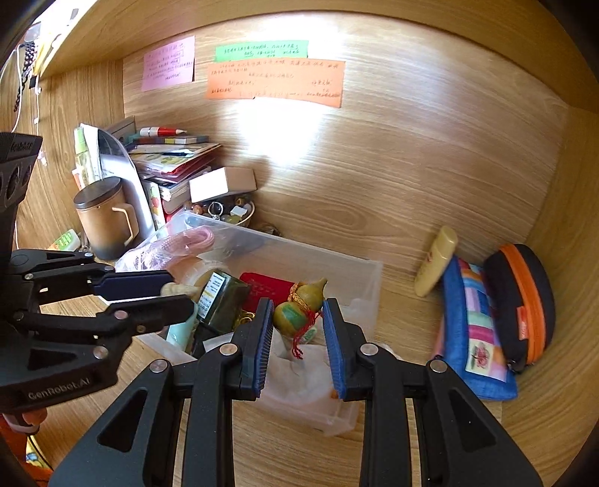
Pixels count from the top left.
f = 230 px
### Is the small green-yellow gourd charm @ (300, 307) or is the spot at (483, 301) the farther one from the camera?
The spot at (483, 301).

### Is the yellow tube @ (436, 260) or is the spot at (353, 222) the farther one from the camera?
The spot at (353, 222).

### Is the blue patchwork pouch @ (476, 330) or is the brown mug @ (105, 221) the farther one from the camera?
The brown mug.

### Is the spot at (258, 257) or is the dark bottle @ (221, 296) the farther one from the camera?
The spot at (258, 257).

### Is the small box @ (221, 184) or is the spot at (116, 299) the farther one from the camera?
The small box @ (221, 184).

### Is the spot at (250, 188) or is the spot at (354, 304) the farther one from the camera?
The spot at (250, 188).

